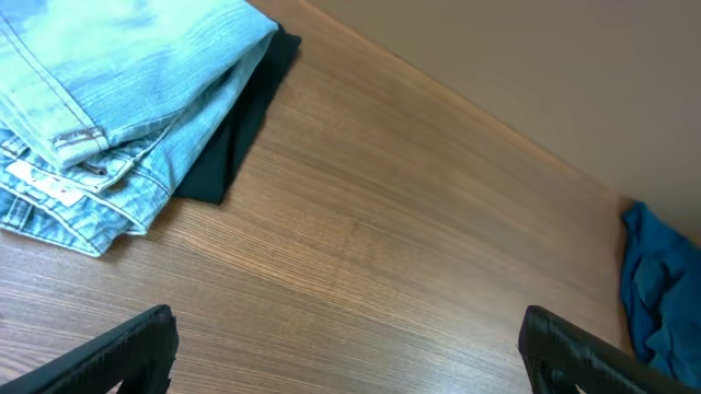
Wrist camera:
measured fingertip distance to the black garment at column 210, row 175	297 millimetres
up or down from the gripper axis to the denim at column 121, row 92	up
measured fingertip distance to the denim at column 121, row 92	307 millimetres
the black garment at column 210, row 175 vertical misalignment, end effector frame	down: 63 millimetres
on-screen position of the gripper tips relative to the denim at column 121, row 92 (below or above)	below
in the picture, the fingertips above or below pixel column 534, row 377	above
